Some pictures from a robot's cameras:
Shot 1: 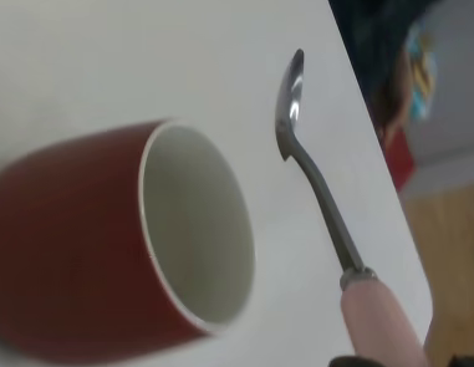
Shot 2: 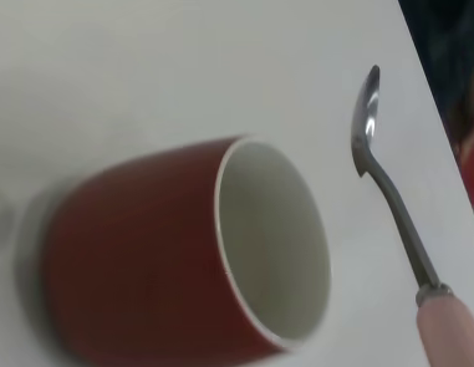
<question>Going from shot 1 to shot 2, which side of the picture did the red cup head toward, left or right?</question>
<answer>right</answer>
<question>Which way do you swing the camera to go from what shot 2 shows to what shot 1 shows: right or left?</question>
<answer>right</answer>
